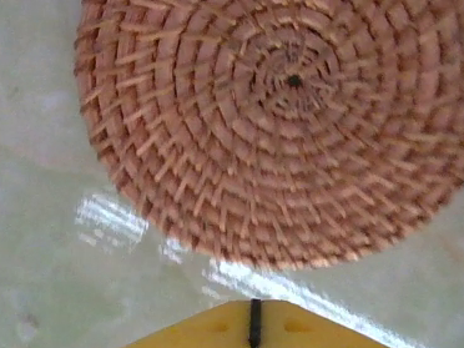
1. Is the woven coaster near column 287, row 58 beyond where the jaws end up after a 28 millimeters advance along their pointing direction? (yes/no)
yes
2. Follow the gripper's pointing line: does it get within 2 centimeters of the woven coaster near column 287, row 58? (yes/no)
no
